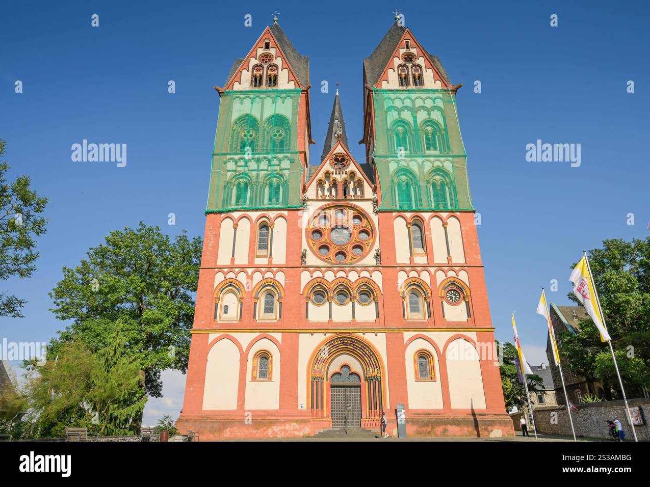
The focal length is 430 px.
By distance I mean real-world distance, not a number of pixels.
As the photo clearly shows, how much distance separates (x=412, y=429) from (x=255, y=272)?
1370 cm

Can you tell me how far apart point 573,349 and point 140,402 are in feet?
99.7

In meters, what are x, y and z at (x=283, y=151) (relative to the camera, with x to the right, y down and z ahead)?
(-3.16, -7.08, 32.56)

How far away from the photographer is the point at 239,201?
102 ft

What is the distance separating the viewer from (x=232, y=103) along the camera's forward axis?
34.4 meters

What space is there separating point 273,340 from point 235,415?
4816 millimetres

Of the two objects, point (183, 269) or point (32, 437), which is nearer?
point (32, 437)

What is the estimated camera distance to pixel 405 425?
24.6m

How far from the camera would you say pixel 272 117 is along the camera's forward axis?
1328 inches

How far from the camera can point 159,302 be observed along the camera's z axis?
3121 cm

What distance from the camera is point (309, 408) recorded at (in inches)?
995

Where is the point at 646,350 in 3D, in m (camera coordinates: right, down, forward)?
(20.26, 6.72, 26.80)

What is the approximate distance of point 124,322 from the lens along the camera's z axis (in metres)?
30.5

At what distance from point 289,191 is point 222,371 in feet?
43.3

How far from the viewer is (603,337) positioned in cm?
1845

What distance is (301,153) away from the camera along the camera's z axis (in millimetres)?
32375

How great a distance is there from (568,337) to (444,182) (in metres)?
15.3

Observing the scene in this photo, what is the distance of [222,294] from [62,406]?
10.7 meters

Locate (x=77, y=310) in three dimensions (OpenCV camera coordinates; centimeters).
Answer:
(-1818, 491, 3125)

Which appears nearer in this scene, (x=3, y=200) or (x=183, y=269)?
(x=3, y=200)
